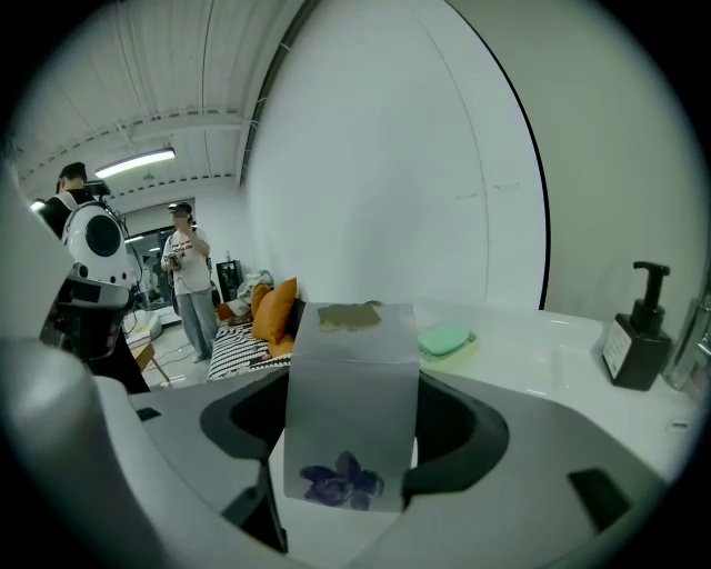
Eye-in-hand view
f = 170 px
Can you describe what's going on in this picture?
A gripper holds a pale box-shaped item with a purple flower on it above a white sink counter, near a green bar and a dark pump bottle. In the background, a person in a cap and light T-shirt stands near orange cushions and striped fabric. On the left there is white robotic-looking equipment and another person in a dark cap.

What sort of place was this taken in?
It's an indoor room with white walls, a ribbed ceiling and a white washbasin counter in the foreground.

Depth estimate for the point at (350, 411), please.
~83 mm

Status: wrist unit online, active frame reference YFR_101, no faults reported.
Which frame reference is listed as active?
YFR_101

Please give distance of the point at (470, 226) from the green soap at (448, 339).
~198 mm

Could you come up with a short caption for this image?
Gripper holding a flower-printed item by a sink

